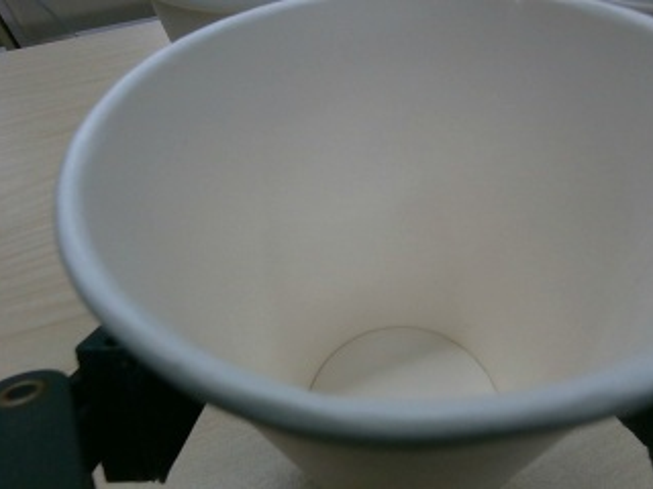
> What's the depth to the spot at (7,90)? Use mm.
Roughly 345mm from the viewpoint.
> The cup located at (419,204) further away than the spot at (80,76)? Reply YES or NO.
NO
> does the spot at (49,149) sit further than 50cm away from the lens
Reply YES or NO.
NO
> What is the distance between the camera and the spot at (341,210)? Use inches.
The depth is 4.3in.
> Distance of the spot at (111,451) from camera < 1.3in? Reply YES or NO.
NO
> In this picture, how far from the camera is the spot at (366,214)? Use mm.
Roughly 113mm.
